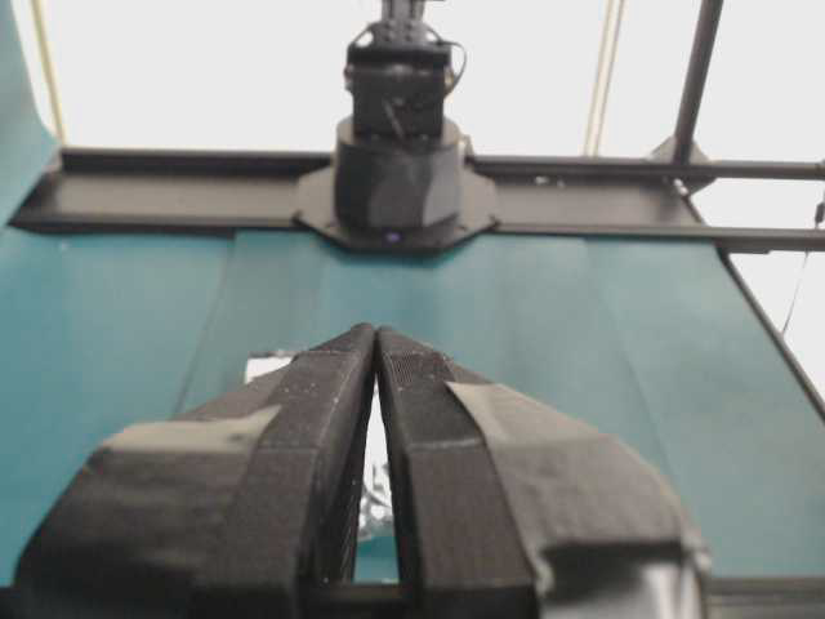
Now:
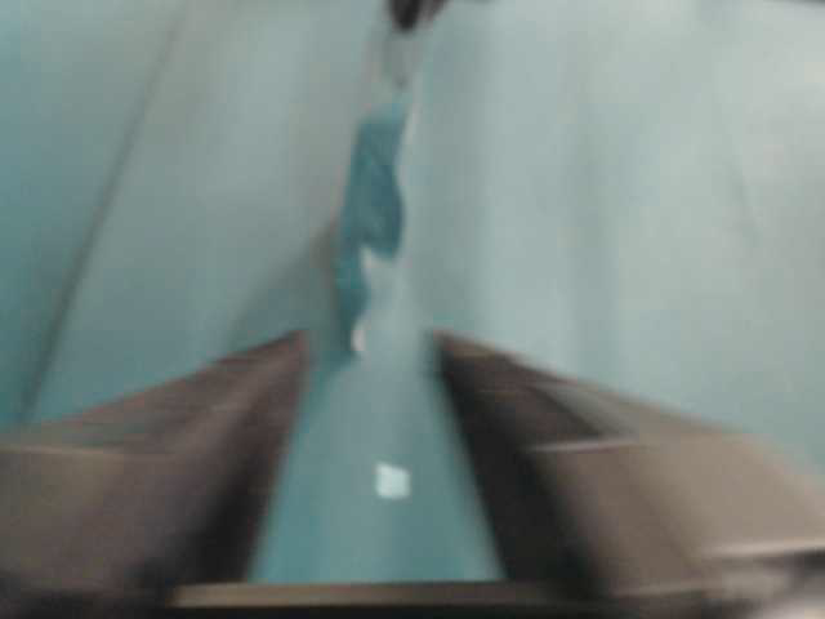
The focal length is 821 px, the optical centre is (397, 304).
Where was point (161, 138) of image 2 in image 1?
[210, 390]
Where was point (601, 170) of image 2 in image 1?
[525, 377]
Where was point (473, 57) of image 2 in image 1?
[426, 316]
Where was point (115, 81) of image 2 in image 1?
[174, 359]
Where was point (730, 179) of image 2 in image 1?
[620, 372]
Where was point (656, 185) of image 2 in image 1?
[566, 381]
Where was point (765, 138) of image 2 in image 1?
[644, 343]
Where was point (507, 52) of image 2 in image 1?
[450, 310]
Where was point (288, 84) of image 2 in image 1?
[296, 347]
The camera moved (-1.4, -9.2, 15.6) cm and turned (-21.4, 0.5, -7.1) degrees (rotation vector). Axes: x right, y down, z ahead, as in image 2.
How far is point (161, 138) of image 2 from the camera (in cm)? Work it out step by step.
Match in image 1: (210, 390)
Lens distortion: small
Corrected for the turn = (210, 390) rotated by (21.4, -0.5, 7.1) degrees = (205, 52)
Shift in y = 52 - 138 = -86 px
Pixels from centre = 52 - 304 = -252 px
Depth = (focal length * move down - pixels from centre * move ahead) / shift = (821 * (-9.2) - (-252) * 15.6) / (-86) = (-7553.2 - (-3931.2)) / (-86) = -3622 / (-86) = 42.1 cm
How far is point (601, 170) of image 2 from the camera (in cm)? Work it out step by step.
Match in image 1: (525, 377)
Lens distortion: small
Corrected for the turn = (525, 377) rotated by (21.4, -0.5, 7.1) degrees = (531, 80)
Shift in y = 80 - 170 = -90 px
Pixels from centre = 80 - 304 = -224 px
Depth = (focal length * move down - pixels from centre * move ahead) / shift = (821 * (-9.2) - (-224) * 15.6) / (-90) = (-7553.2 - (-3494.4)) / (-90) = -4058.8 / (-90) = 45.1 cm
